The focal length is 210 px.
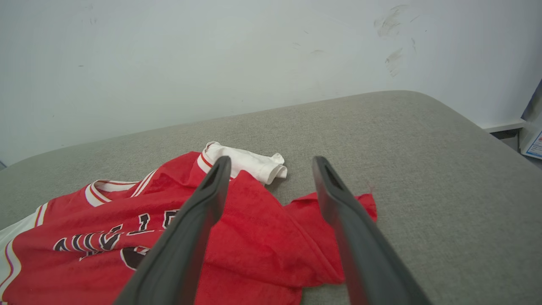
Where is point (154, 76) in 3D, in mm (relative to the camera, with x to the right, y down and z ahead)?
(-324, -205, 574)

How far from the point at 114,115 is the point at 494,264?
0.86m

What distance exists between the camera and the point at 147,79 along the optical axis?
0.58 metres

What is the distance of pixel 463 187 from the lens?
0.745ft

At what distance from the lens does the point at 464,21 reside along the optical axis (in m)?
0.51

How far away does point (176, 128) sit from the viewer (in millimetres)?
463

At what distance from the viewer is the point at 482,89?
24.16 inches

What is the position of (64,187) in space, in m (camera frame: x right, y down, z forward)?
(-0.356, 0.066, 0.342)

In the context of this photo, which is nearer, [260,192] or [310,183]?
[260,192]

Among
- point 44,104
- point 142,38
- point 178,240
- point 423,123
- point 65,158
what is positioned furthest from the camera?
point 44,104

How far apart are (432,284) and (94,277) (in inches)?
12.26

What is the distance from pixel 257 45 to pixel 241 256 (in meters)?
0.51

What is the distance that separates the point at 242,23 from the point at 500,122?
3.041ft

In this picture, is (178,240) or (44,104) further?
(44,104)

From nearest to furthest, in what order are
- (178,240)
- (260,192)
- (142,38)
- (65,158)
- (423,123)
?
(178,240)
(260,192)
(423,123)
(65,158)
(142,38)

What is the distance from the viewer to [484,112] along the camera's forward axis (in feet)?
2.17

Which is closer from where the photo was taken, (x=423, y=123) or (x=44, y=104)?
(x=423, y=123)

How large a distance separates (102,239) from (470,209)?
0.38 meters

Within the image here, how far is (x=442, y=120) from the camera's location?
33.6 cm

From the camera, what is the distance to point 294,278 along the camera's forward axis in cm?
16.6

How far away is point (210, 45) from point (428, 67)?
610 mm

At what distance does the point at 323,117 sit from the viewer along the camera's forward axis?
0.39 metres

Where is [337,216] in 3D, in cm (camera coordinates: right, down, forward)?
(2.6, 2.5, 7.8)
